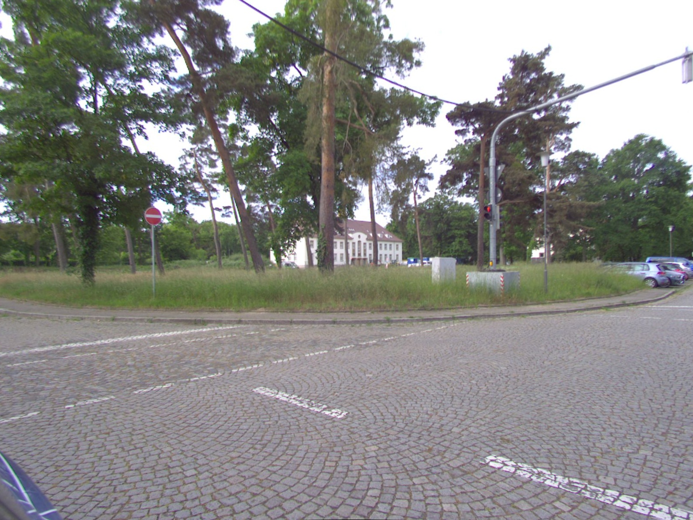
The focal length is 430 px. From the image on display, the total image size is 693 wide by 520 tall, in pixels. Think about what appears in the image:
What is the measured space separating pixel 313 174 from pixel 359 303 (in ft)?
40.0

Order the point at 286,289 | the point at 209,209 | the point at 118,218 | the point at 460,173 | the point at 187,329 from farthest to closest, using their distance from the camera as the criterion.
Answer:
1. the point at 209,209
2. the point at 460,173
3. the point at 118,218
4. the point at 286,289
5. the point at 187,329

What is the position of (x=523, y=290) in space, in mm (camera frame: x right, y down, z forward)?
(6219, 1028, 15050)

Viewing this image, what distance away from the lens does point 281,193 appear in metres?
28.8

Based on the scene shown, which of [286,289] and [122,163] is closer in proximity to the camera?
[286,289]

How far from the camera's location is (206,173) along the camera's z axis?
5684cm

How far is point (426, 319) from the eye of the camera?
12.1m

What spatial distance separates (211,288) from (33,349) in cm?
634

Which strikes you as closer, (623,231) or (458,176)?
(458,176)

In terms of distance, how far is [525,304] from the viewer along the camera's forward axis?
1453 centimetres

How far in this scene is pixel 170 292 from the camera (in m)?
14.4

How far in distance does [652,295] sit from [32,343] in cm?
2202

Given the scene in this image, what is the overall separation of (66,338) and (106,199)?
10.6m

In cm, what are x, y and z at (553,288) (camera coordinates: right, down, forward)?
(772, 104, 1594)

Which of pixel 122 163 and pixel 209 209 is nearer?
pixel 122 163

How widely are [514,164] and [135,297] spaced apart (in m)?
23.2

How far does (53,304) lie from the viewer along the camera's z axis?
16513mm

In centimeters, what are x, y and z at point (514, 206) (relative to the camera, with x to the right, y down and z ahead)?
(1291, -400, 3290)

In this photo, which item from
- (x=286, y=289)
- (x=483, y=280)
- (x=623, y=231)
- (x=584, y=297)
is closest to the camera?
(x=286, y=289)

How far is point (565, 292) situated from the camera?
16.4 meters

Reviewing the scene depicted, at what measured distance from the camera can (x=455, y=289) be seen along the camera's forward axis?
14.8 metres

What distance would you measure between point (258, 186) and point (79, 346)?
18720mm

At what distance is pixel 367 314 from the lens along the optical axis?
511 inches
